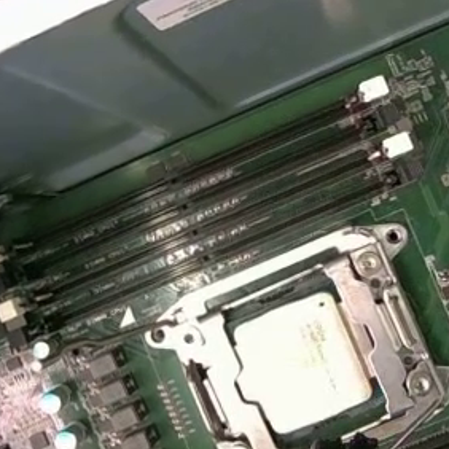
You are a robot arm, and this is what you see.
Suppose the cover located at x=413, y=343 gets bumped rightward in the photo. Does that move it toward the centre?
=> no
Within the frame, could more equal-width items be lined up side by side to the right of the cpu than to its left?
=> no
